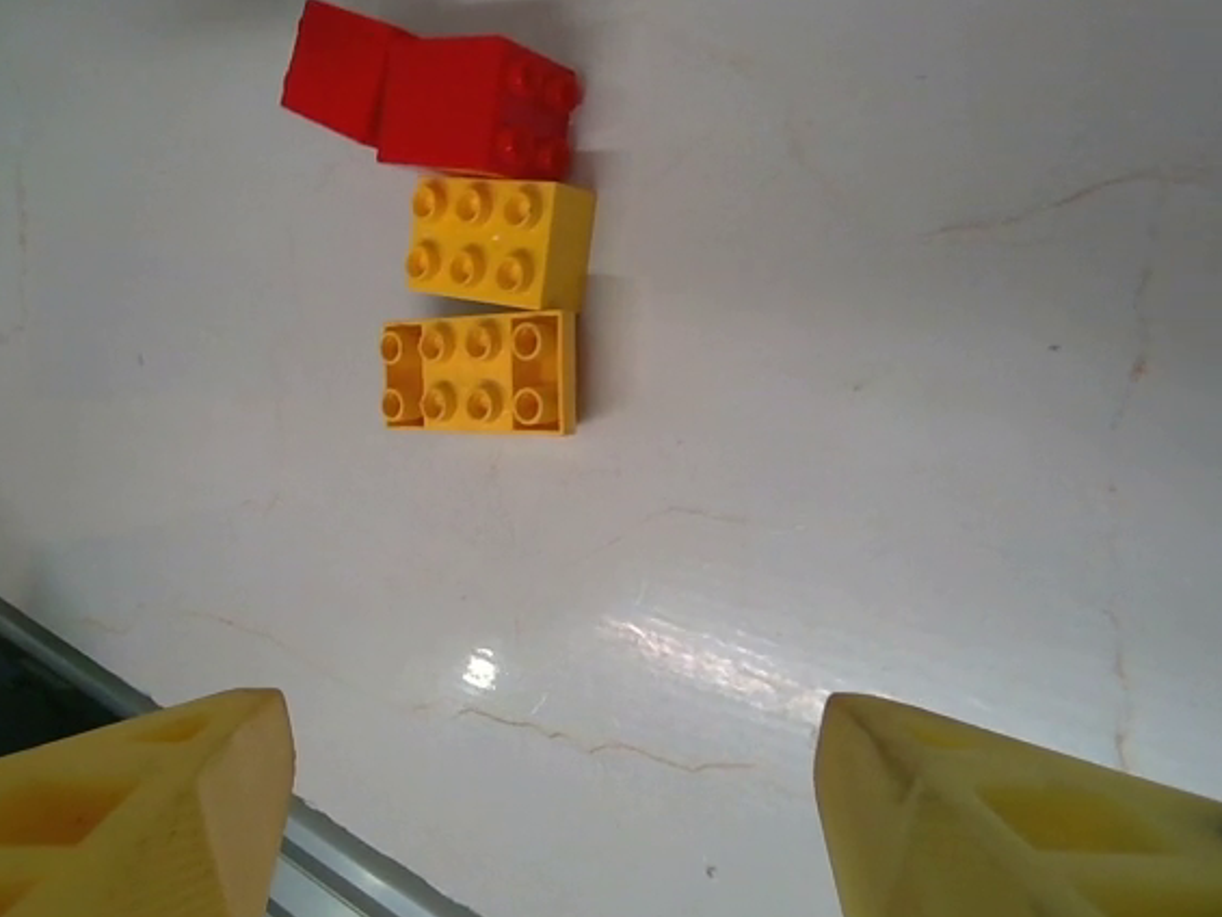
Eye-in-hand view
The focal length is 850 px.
### Turn the image a quarter turn anticlockwise: which of the yellow lego at 507,245 or the red lego at 472,104 is then nearer the right-hand edge?
The yellow lego.

### If y grows downward from the top of the photo, does the yellow lego at 507,245 have a bigger y than the red lego at 472,104?
Yes.

